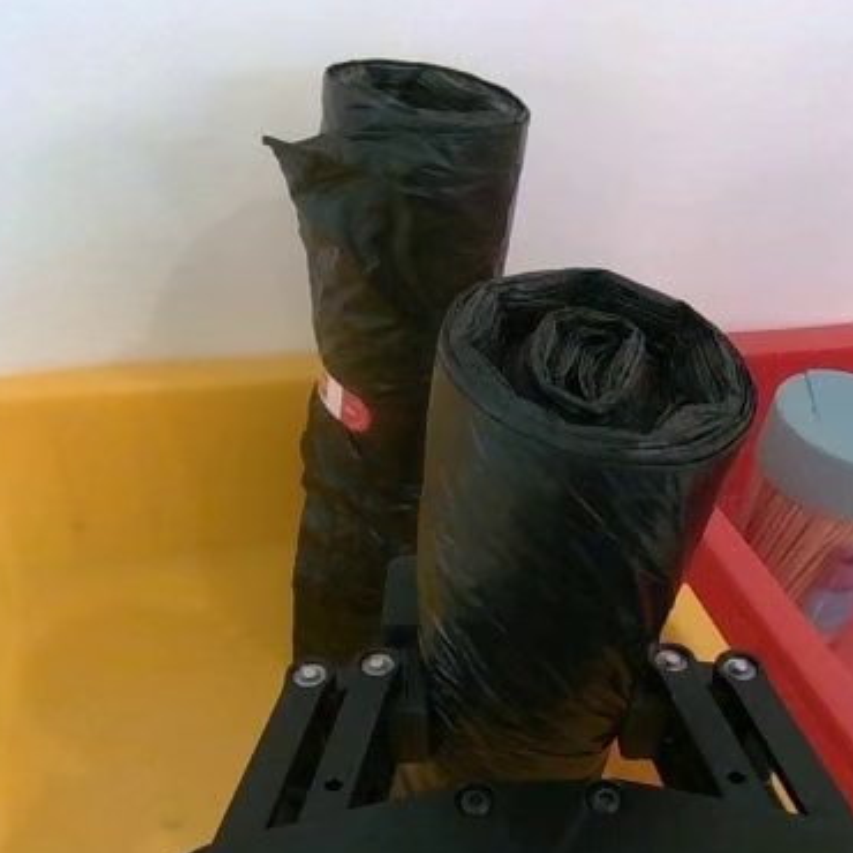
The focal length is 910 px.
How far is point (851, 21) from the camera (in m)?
0.267
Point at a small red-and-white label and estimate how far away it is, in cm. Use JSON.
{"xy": [340, 404], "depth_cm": 22.7}
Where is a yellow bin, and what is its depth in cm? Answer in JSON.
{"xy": [31, 635], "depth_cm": 27.4}
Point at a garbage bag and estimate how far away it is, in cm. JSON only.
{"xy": [559, 499], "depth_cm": 11.3}
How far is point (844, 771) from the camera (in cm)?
19.8
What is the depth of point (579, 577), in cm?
12.3
